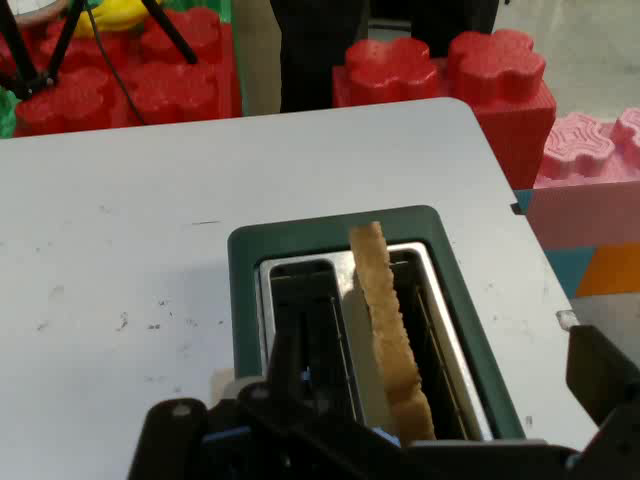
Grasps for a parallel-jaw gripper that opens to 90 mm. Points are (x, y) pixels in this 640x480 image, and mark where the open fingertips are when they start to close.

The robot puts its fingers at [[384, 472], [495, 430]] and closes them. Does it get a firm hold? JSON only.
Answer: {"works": false, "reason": "misses"}

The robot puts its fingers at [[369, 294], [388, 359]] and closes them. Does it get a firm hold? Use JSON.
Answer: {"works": false, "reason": "too_narrow"}

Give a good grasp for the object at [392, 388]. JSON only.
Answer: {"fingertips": [[339, 333], [416, 316]]}

